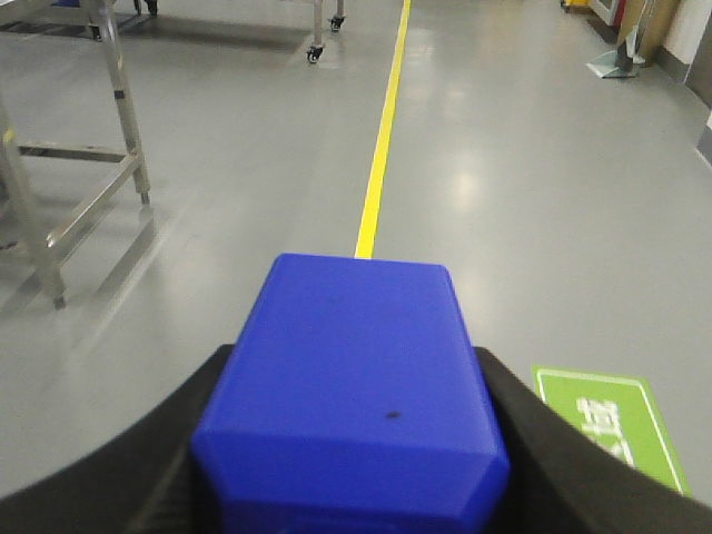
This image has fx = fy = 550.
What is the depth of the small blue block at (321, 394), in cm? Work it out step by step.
Real size ≈ 4.5 cm
Edges: (214, 394), (487, 394)
Size in pixels = 487 - 214 = 273 px
Depth = focal length · real size / size in pixels = 550 · 4.5 / 273 = 9.1 cm
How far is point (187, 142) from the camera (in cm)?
241.9
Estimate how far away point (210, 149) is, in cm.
237.9
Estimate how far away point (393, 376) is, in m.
0.097
